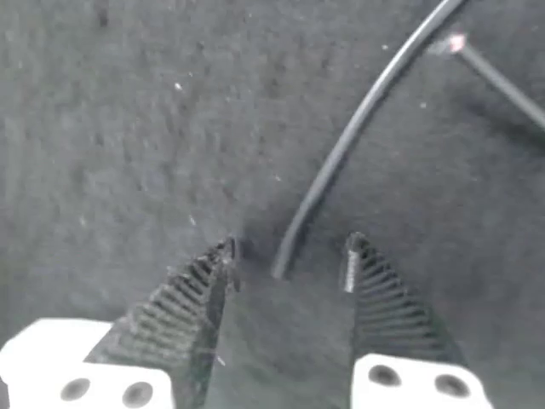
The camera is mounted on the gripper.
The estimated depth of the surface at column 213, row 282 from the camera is 10.4 cm.
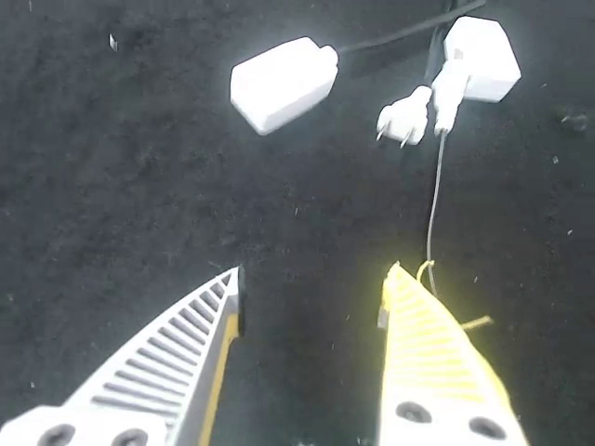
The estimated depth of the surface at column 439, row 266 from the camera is 20.1 cm.
